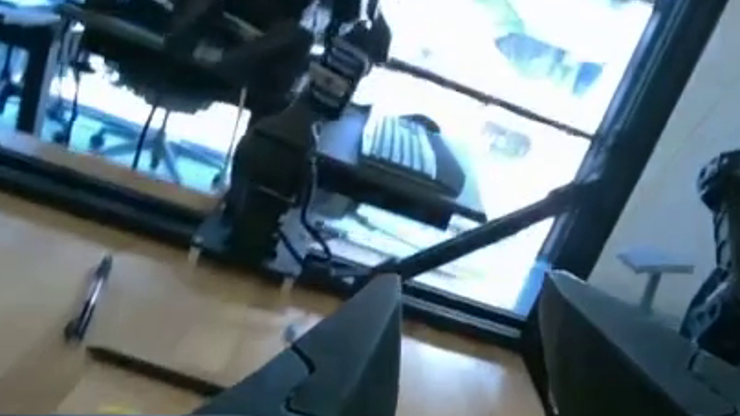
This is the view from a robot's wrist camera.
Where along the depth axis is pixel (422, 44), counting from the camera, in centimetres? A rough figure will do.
About 362 centimetres
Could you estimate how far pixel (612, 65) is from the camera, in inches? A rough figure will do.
About 144 inches
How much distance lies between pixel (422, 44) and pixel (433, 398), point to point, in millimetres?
About 3269 millimetres
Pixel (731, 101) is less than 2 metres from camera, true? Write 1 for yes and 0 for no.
0
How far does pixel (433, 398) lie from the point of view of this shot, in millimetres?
About 593 millimetres
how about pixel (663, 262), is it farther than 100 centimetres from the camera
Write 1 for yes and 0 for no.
1
